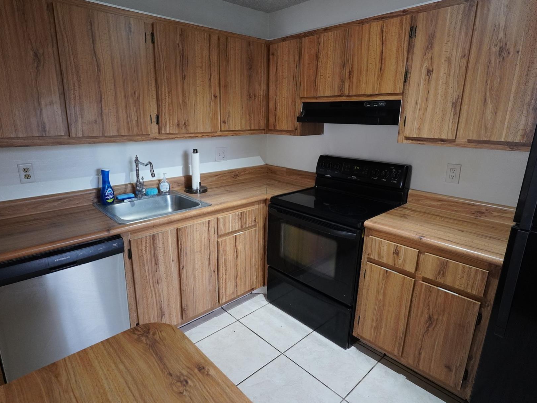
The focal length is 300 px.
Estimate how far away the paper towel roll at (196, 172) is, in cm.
246.7
